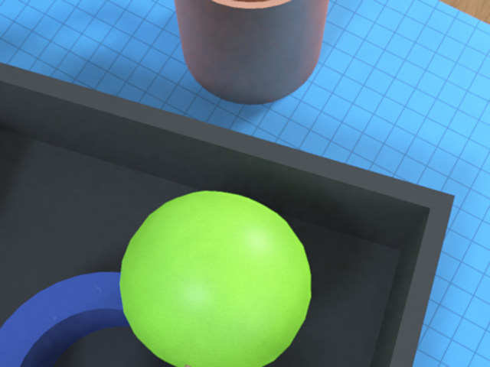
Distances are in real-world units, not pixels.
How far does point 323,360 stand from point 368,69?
0.531 feet

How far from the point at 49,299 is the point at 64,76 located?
0.145m

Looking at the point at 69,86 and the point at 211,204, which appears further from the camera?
the point at 69,86

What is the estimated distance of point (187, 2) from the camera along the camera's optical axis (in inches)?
14.50

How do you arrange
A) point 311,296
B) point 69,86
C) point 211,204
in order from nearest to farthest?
point 211,204, point 69,86, point 311,296

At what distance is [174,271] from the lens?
0.940 ft

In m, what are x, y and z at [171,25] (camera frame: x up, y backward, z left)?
(0.089, -0.458, 0.042)

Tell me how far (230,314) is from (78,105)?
0.132 m

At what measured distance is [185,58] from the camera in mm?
441

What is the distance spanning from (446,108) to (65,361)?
9.40 inches

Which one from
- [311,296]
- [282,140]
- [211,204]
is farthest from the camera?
[282,140]

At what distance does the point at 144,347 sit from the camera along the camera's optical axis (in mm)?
395

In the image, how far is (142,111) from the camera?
0.358 m

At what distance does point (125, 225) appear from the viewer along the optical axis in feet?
1.365

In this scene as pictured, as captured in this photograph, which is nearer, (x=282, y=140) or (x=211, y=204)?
(x=211, y=204)

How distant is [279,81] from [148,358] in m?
0.155

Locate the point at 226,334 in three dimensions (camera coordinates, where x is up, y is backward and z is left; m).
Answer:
(-0.054, -0.287, 0.007)

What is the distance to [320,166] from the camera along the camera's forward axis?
0.349 meters

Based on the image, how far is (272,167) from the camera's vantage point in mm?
357

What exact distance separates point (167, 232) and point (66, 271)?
131 mm

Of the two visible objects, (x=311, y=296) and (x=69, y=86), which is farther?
(x=311, y=296)

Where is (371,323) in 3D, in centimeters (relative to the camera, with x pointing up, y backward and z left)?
(-6.9, -39.8, -6.2)

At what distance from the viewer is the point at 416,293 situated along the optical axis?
33.1cm
